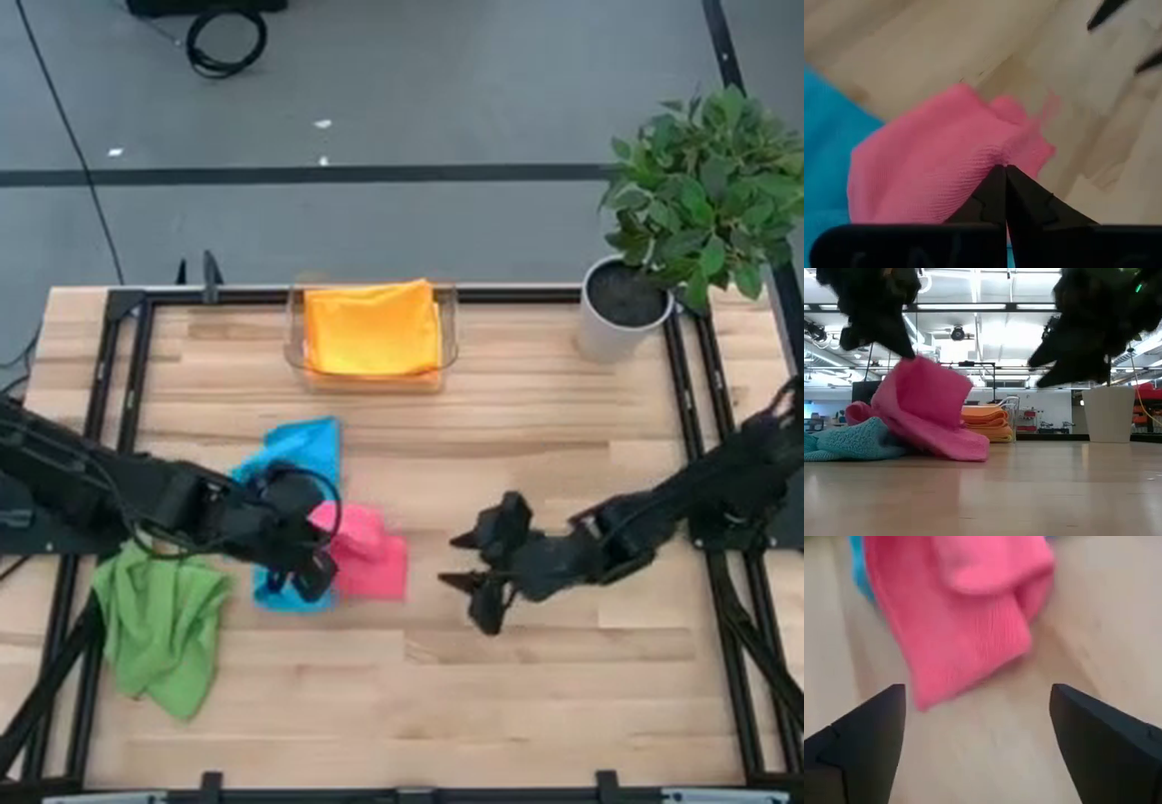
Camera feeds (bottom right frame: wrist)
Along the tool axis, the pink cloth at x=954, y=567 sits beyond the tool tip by 11.3 centimeters.
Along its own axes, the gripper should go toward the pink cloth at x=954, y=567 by 1.0 centimeters left and 2.6 centimeters up.
